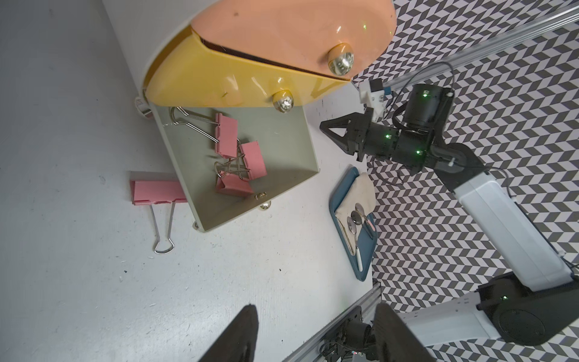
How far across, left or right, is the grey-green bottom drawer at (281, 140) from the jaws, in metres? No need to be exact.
left 0.04 metres

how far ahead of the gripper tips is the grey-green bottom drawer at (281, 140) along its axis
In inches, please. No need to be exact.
approximately 11 inches

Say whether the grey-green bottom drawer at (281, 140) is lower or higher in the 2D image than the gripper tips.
higher

